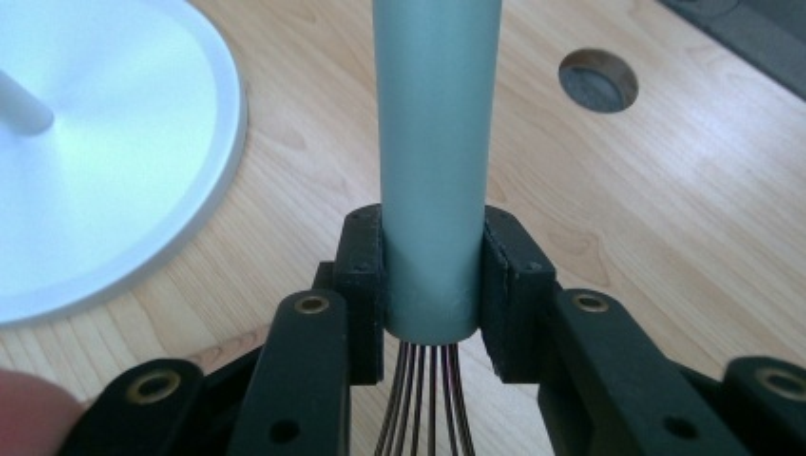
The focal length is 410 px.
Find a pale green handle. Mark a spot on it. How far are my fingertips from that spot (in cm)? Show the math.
Where the fingertips would meet: at (434, 251), depth ≈ 11.2 cm
Pale green handle: at (434, 33), depth ≈ 7.1 cm
Forward = object depth - fingertip depth = 7.1 - 11.2 = -4.1 cm
Right of the fingertips ≈ -0.3 cm
Down from the fingertips ≈ -4.0 cm
Total distance = √(forward² + right² + down²) = √((-4.1)² + (-0.3)² + (-4.0)²) = 5.7 cm
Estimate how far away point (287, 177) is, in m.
0.218
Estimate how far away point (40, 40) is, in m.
0.228
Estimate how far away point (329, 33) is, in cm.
25.3
